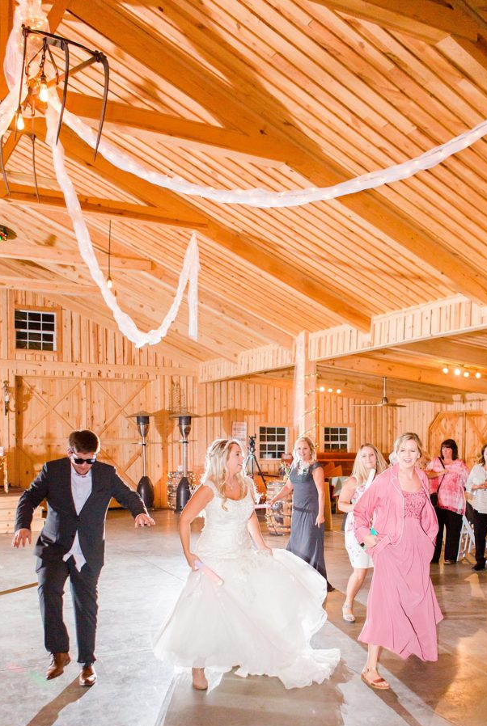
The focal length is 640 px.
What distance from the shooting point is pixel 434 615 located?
4016 mm

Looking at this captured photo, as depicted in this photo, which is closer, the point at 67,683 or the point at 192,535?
the point at 67,683

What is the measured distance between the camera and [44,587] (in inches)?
159

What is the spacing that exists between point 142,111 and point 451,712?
4865 millimetres

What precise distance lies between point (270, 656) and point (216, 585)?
0.55 metres

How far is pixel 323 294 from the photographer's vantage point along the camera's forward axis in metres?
8.61

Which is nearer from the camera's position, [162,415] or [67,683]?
[67,683]

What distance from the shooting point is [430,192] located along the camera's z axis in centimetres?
572

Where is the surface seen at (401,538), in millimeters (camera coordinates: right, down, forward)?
(1007, 1116, 4014)

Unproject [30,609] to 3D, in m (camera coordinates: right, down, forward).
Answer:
(-2.03, 2.34, 6.00)

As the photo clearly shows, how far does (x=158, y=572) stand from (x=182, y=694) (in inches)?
148

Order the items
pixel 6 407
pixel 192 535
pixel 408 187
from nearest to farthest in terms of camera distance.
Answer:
1. pixel 408 187
2. pixel 192 535
3. pixel 6 407

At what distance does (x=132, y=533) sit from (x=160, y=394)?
445 cm

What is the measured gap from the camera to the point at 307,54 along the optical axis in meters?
4.77

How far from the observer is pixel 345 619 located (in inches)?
213

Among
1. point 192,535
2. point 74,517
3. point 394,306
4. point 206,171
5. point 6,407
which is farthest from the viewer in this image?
point 6,407

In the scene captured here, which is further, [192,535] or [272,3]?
[192,535]

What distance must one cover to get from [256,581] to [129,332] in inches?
121

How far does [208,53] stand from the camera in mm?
5311

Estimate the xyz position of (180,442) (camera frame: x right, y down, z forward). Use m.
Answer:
(-1.45, 1.84, 14.65)

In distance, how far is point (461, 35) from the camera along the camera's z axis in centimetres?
395

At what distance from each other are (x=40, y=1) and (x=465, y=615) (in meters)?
5.68

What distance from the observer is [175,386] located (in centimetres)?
1479
